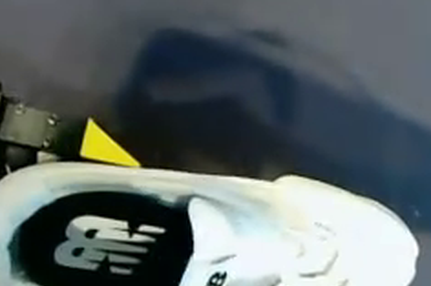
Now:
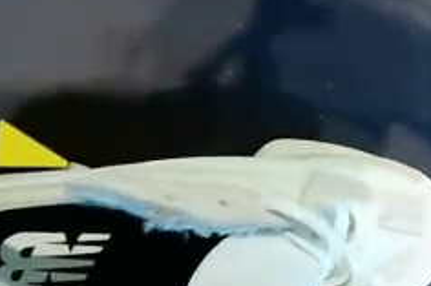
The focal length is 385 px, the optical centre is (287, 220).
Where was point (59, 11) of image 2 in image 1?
[120, 33]
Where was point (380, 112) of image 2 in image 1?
[360, 164]
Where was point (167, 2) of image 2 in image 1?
[210, 48]
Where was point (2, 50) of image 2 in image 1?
[64, 53]
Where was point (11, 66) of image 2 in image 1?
[70, 70]
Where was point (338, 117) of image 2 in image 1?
[328, 164]
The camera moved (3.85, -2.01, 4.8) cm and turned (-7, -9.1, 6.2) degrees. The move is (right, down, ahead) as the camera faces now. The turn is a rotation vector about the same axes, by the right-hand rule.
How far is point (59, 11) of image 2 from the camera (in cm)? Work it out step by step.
In image 1: (120, 33)
Lens distortion: too large to triangulate
Estimated depth: about 16.3 cm
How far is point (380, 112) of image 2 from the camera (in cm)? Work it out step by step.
In image 1: (360, 164)
Lens distortion: too large to triangulate
Estimated depth: about 24.1 cm
